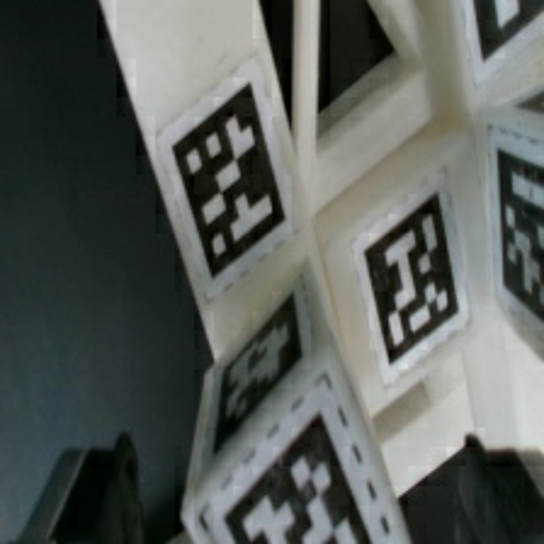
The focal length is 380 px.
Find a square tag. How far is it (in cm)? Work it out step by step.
Pixel: (227, 173)
Edges: (175, 193), (283, 164)
Size in the image = sqrt((283 - 175)^2 + (193 - 164)^2) = 112 px
True size: about 2.6 cm
Depth = focal length * true size / size in the image = 380 * 2.6 / 112 = 8.8 cm
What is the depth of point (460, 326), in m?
0.10
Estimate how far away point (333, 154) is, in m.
0.10
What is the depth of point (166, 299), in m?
0.20
